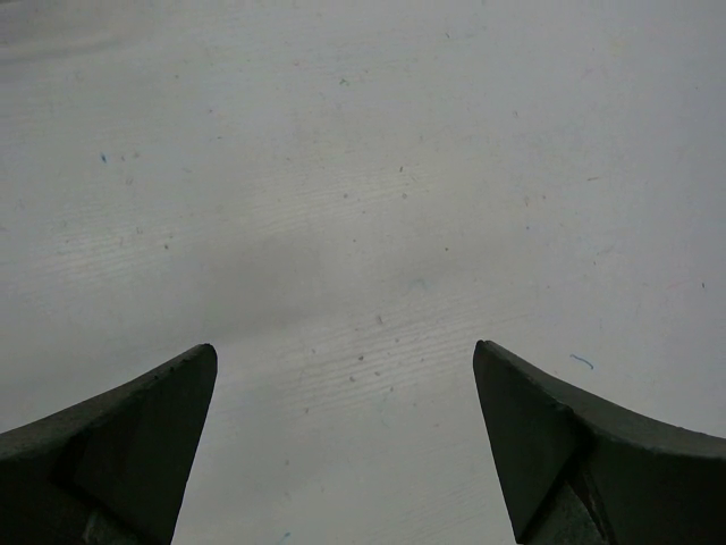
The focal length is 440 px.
Prompt: Say how far the surface at x=146, y=199 is from the surface at x=169, y=324. Use centimetres.
Response: 7.8

Prompt: If you stretched a string from the surface at x=278, y=81 straight to the surface at x=340, y=318, how long would it be in centimetres?
Response: 16.1

Prompt: what is distance of the surface at x=187, y=69 to the camera
Use centimetres.
Response: 27.4

Prompt: Is the surface at x=344, y=404 out past 70 cm from the camera? Return a boolean.
Response: False

Prompt: Calculate the distance from the surface at x=187, y=69 to the surface at x=193, y=293. Use centimetres.
Response: 14.0

Prompt: Tell me if the surface at x=278, y=81 is nearer to the camera than 37 cm. Return a boolean.
Response: True

Prompt: distance from camera to the surface at x=146, y=199 in centimetres?
Response: 26.9

Prompt: Along the viewing direction, how far away is the surface at x=193, y=293 in centimetres?
Response: 27.7

